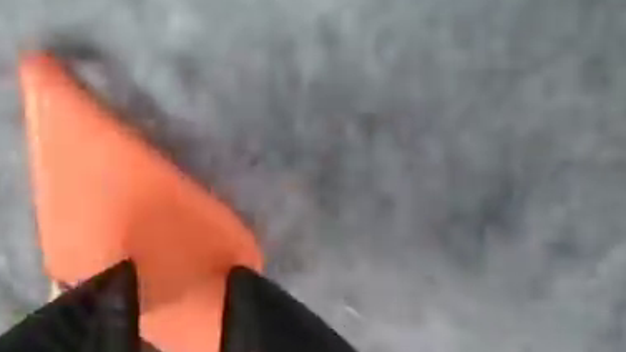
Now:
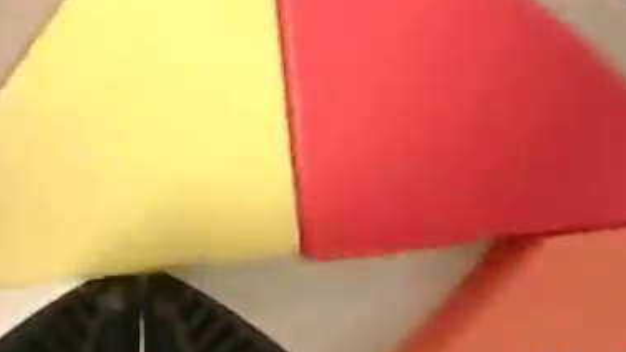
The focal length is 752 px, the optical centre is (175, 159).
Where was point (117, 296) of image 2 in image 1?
on the gripper
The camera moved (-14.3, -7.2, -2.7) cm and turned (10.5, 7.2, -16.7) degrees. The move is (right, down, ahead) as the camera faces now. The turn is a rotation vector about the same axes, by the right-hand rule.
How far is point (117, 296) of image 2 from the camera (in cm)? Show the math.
In image 1: it moves with the camera, so can't triangulate
Depth by eye ≈ 11.5 cm
